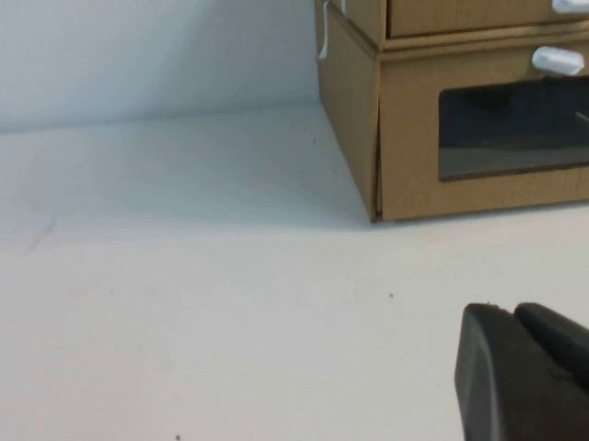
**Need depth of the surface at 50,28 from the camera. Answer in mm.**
542

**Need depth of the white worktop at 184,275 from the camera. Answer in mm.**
365

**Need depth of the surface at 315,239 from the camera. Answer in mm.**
393

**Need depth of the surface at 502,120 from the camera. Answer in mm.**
372

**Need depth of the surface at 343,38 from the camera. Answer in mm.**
419

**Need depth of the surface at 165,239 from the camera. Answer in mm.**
402

